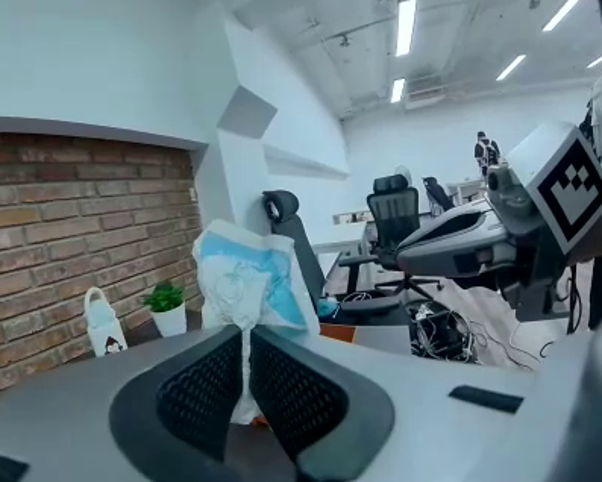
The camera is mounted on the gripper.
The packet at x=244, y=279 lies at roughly 0.12 m from the camera.
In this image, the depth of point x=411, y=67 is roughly 3.81 m.
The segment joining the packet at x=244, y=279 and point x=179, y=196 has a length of 0.95 m.
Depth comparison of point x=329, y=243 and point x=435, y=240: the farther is point x=329, y=243.
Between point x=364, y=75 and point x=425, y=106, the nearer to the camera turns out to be point x=364, y=75.
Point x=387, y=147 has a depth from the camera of 5.16 m.
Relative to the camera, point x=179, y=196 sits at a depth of 0.89 m.
